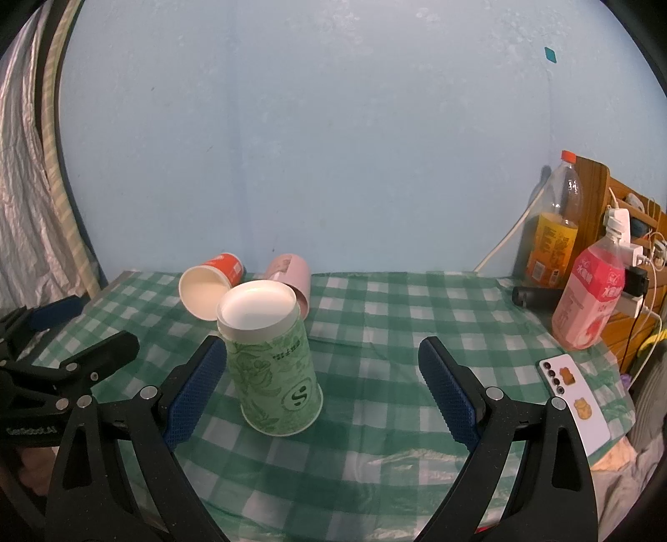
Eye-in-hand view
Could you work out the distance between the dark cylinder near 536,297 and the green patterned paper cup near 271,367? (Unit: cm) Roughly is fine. 43
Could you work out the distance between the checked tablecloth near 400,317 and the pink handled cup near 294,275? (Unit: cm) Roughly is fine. 16
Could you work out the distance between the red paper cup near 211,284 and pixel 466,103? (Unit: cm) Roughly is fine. 52
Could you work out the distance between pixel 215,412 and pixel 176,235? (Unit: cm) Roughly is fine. 37
